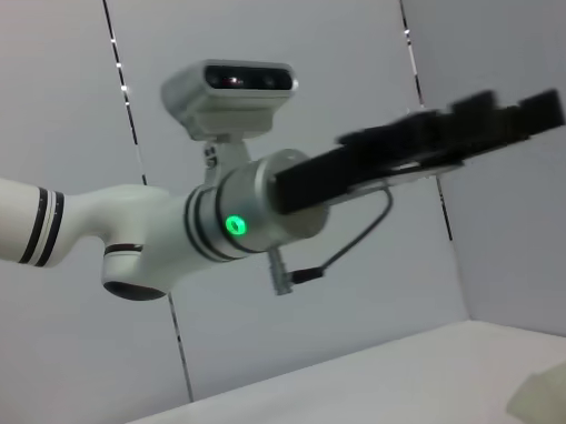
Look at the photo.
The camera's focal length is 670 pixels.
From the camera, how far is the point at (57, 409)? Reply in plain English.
Close to 32.7 inches.

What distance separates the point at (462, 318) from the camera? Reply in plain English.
38.4 inches.

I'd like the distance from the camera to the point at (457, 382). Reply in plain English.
28.4 inches or so.

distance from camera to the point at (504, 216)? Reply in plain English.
The point at (504, 216) sits about 33.8 inches away.

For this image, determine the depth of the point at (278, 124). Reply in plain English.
The camera is 36.1 inches from the point at (278, 124).

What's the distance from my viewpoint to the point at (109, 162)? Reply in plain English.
Approximately 33.9 inches.

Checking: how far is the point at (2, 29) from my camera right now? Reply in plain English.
The camera is 32.8 inches from the point at (2, 29).

